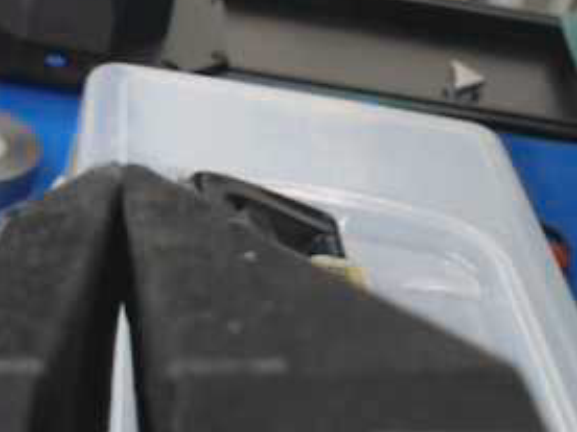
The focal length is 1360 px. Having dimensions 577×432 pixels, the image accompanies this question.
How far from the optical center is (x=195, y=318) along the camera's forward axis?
100 millimetres

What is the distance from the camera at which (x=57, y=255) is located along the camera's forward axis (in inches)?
4.59

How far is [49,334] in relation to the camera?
9.7 centimetres

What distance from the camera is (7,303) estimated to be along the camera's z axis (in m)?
0.103

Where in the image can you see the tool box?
[312, 134]

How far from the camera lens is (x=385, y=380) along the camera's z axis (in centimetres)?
8.8

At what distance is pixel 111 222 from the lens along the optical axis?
136 mm

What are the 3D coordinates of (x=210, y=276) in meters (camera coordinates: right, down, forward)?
(-0.006, 0.005, 0.110)

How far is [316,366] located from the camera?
0.295 feet

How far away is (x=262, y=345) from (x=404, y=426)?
0.63 inches

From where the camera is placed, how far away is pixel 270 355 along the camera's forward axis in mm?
93

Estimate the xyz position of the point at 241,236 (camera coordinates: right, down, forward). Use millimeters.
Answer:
(-4, 2, 126)
